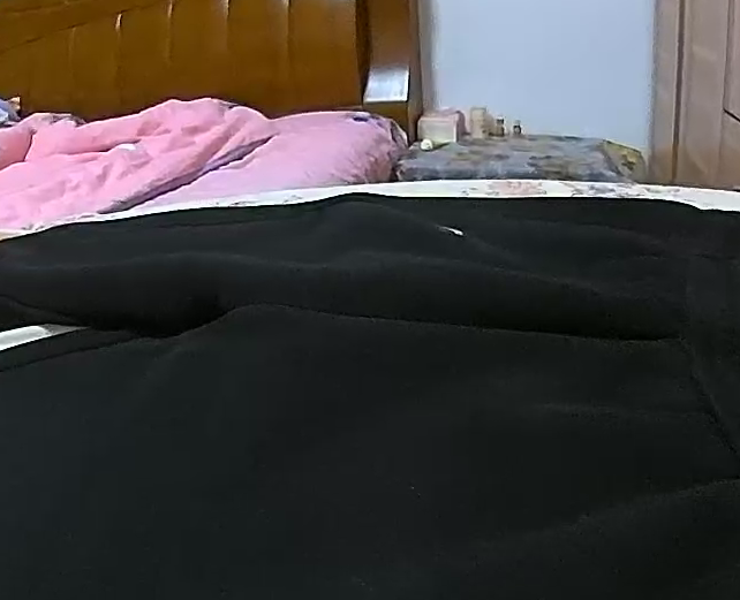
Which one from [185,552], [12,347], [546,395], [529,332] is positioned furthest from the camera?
[12,347]

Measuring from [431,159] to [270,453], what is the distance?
4.789 feet

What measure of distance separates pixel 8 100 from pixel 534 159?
1564mm

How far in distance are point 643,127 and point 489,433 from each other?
5.807 feet

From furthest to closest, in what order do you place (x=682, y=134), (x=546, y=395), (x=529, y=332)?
1. (x=682, y=134)
2. (x=529, y=332)
3. (x=546, y=395)

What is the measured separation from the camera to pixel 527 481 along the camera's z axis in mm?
235

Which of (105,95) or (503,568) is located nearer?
(503,568)

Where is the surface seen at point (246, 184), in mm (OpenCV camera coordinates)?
(-218, -208, 1235)

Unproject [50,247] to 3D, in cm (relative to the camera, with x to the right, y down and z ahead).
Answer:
(-25.4, -5.5, 53.1)

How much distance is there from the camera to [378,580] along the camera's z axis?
207 millimetres

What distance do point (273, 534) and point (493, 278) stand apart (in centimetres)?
17.4

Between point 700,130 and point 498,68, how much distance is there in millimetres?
765

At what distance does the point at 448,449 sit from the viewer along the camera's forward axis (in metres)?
0.256

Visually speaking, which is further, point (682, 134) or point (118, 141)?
point (118, 141)

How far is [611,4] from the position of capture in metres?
1.697

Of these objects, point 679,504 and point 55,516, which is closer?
point 679,504

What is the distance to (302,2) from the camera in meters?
1.762

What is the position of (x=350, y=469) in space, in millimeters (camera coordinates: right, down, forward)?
(-7, 61, 256)

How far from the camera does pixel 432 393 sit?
0.946ft

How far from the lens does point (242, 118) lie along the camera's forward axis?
60.94 inches

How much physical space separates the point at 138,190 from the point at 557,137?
1090 millimetres

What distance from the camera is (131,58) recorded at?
74.36 inches

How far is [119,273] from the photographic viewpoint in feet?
1.374
